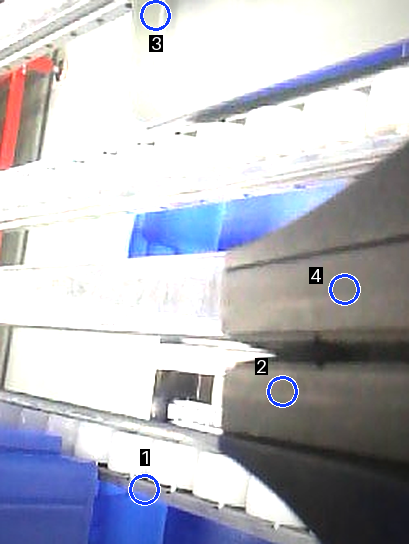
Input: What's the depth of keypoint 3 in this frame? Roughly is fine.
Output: 0.49 m.
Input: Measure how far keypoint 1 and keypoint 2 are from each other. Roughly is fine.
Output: 0.35 m.
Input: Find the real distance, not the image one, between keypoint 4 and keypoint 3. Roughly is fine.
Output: 0.43 m.
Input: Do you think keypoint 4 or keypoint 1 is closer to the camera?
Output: Keypoint 4.
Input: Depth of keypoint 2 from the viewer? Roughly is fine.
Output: 0.10 m.
